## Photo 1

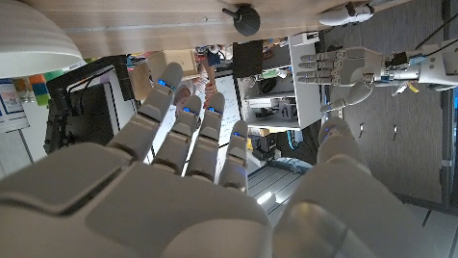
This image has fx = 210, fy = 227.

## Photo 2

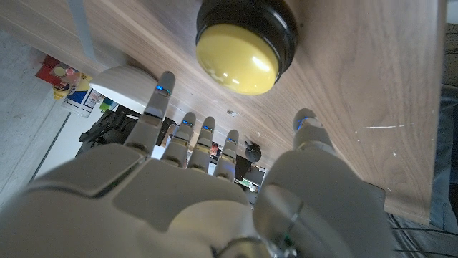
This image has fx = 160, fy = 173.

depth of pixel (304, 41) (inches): 4.9
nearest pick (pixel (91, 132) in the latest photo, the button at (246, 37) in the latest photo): button at (246, 37) in the latest photo
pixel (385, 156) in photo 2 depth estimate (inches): 9.9
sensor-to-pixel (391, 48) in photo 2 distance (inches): 4.1
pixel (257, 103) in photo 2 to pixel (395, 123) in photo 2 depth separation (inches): 3.2
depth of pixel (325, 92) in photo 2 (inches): 6.7
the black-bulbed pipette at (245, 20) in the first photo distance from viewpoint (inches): 16.8
